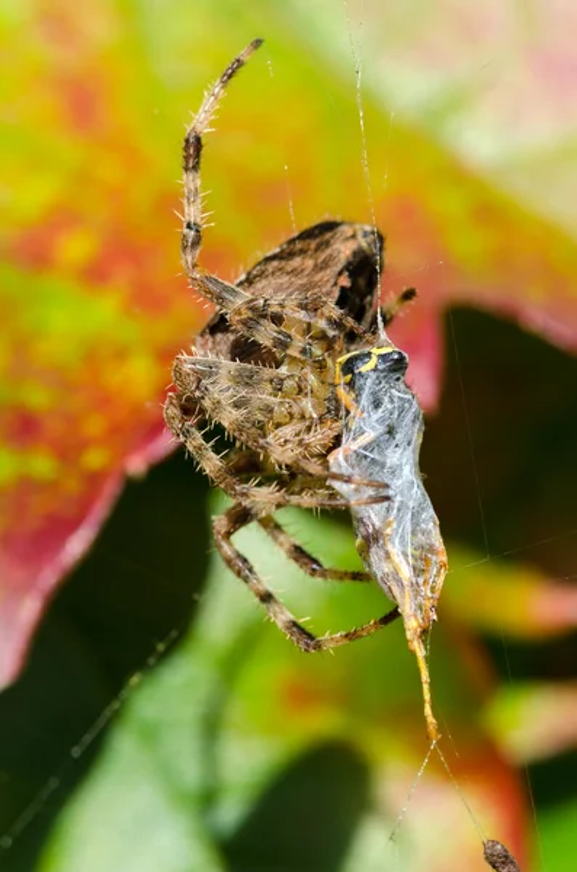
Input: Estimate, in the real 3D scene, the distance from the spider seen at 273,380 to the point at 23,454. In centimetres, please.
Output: 1.3
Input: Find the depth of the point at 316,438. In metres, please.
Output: 0.075
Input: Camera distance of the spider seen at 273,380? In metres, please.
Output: 0.078
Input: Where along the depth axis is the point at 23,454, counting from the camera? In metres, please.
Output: 0.077
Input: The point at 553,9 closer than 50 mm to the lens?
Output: no
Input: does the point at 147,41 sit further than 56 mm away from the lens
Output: yes
